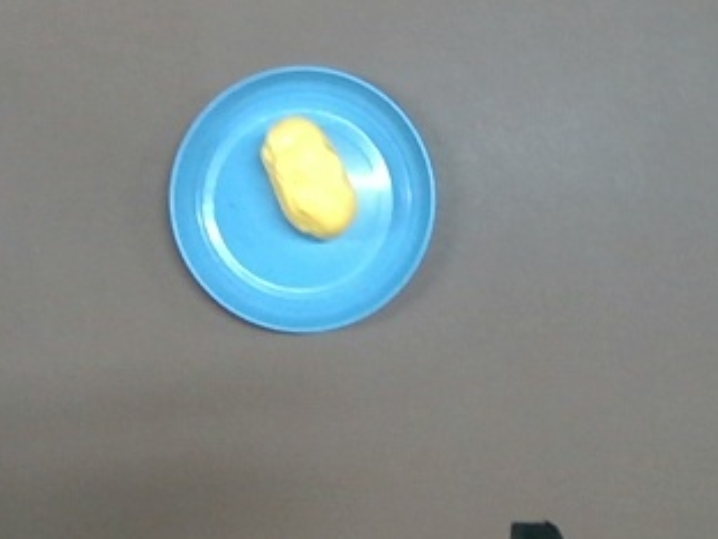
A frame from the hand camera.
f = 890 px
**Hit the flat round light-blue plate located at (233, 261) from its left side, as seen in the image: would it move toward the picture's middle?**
yes

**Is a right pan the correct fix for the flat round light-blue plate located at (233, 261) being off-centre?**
no

